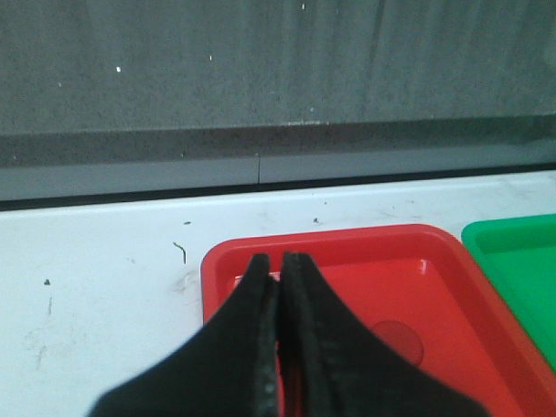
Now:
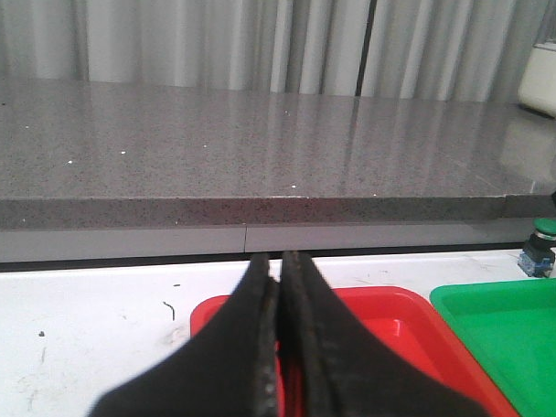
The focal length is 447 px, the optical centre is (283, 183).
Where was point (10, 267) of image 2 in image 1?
[10, 204]
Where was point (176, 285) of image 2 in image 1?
[187, 223]
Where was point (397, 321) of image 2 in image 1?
[423, 261]
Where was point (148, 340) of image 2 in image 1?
[159, 287]
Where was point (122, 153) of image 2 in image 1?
[118, 70]
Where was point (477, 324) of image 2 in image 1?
[511, 262]
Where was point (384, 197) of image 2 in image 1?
[415, 120]
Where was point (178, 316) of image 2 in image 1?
[190, 259]
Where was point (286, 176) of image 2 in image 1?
[303, 96]
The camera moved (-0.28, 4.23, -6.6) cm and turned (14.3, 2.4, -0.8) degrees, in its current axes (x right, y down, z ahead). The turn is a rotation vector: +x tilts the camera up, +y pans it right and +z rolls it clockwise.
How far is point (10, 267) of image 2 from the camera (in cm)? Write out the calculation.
In image 1: (10, 204)
Lens distortion: small
With the camera's turn undone = (10, 204) rotated by (-14.3, -2.4, 0.8) degrees = (-30, 318)
Shift in y = 318 - 267 = 51 px
Pixels from centre = 318 - 183 = 135 px
Depth = (focal length × move down - pixels from centre × move ahead) / shift = (447 × 4.23 - 135 × (-6.6)) / 51 = (1890.81 - (-891)) / 51 = 2781.81 / 51 = 54.5 cm
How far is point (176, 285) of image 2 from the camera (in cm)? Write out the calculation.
In image 1: (187, 223)
Lens distortion: small
With the camera's turn undone = (187, 223) rotated by (-14.3, -2.4, 0.8) degrees = (160, 340)
Shift in y = 340 - 285 = 55 px
Pixels from centre = 340 - 183 = 157 px
Depth = (focal length × move down - pixels from centre × move ahead) / shift = (447 × 4.23 - 157 × (-6.6)) / 55 = (1890.81 - (-1036.2)) / 55 = 2927.01 / 55 = 53.2 cm
